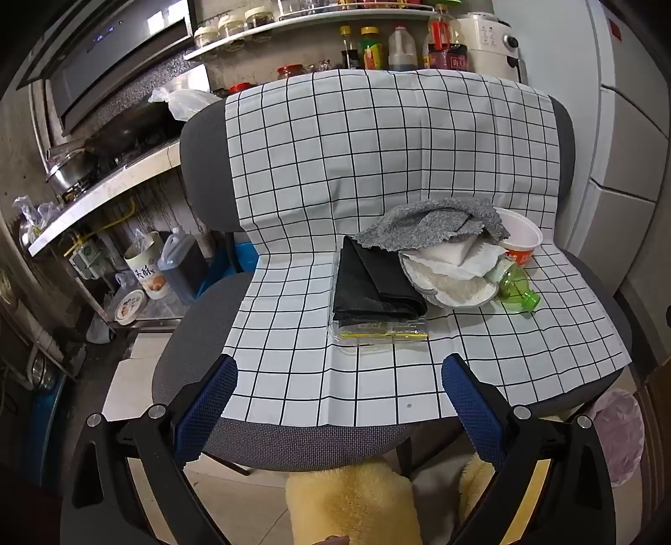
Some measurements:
Please tell me the depth of pixel x=532, y=232 as seen from the camera. [cm] Number only. -> 37.7
Does pixel x=526, y=193 sit beyond the 20 centimeters mark from the camera? -> yes
Let me know the depth of pixel x=253, y=392. [cm] Number only. -> 29.9
i need the depth for pixel x=162, y=369
[cm] Number only. -> 33.2
From the camera, how far is pixel x=204, y=344? [cm] Number only. -> 36.6
